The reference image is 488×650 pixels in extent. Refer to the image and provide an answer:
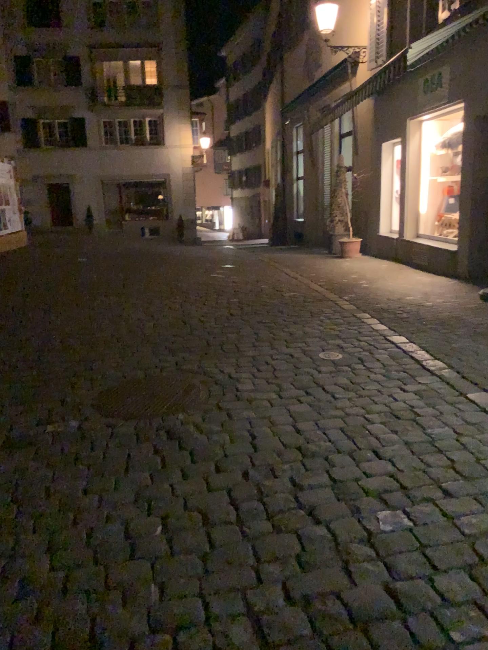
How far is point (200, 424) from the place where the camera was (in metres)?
3.13

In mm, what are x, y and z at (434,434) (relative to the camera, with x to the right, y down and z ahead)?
(1038, 630, 2910)

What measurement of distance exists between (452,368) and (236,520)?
7.46 ft

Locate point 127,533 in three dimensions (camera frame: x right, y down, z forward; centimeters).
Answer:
(-47, 88, 219)

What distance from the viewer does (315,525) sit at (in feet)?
7.18

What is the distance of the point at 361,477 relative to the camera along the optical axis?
2.52 metres

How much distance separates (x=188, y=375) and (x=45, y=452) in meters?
1.27

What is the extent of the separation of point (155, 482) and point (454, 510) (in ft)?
4.39

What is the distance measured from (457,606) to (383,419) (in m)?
1.43

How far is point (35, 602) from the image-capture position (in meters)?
1.83

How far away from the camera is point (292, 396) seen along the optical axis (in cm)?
352

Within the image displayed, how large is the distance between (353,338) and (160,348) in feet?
5.54

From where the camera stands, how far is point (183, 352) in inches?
174

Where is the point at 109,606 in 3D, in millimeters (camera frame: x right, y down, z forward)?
(-450, 973, 1809)

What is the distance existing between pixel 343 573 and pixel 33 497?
55.7 inches

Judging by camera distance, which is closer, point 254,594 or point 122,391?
point 254,594

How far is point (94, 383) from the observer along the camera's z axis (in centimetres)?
377

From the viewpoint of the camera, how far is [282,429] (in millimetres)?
3059

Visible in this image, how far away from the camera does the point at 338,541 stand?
209 centimetres
